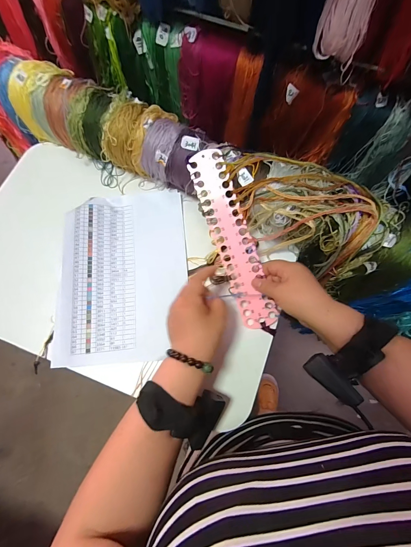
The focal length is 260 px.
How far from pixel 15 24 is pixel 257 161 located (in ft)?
2.157

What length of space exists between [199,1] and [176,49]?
2.89 inches

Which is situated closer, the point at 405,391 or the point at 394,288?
the point at 405,391

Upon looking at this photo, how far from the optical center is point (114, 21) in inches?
18.73

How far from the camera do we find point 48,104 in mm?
468

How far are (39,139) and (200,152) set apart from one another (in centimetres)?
37.3

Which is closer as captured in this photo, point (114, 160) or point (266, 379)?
point (114, 160)

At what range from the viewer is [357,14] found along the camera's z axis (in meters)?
0.301

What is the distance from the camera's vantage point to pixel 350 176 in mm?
486

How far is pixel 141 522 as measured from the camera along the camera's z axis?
0.872ft

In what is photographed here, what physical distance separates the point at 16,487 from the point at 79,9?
6.163ft

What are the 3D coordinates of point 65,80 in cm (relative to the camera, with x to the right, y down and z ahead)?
(-24.6, -34.0, 46.1)

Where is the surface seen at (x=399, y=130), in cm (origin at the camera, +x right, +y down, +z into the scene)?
(29.5, -21.8, 39.6)

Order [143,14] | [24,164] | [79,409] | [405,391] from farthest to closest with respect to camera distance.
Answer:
[79,409], [24,164], [143,14], [405,391]

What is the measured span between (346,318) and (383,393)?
93 mm

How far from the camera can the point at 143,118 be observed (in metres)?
0.437

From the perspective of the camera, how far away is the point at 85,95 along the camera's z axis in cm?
45.3

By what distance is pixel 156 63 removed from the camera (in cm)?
49.9

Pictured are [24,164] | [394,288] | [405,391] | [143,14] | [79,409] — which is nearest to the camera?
[405,391]

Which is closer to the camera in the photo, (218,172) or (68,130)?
(218,172)

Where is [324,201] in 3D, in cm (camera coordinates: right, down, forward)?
(17.7, -10.7, 38.8)

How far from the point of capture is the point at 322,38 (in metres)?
0.333

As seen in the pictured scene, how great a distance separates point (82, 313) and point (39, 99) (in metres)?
0.394
